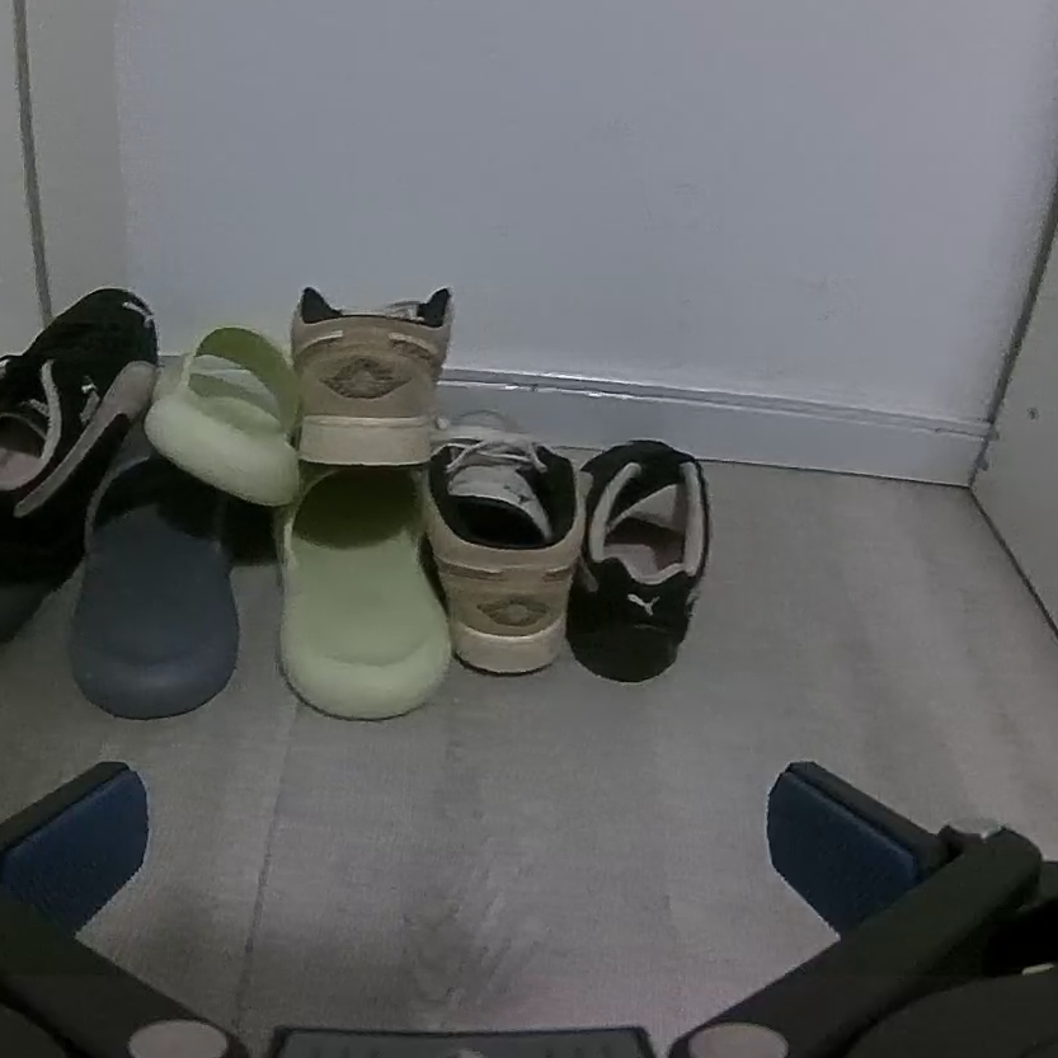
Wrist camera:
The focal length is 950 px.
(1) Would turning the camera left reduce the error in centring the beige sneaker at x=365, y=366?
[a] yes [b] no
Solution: a
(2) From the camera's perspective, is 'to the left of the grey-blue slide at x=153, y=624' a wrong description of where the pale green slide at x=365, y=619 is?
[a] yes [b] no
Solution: a
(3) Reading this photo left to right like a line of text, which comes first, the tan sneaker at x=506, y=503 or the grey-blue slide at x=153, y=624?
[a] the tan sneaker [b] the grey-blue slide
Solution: b
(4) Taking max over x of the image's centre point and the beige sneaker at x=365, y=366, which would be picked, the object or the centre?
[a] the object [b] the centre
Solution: b
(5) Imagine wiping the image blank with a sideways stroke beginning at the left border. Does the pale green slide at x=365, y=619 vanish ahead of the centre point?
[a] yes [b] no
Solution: a
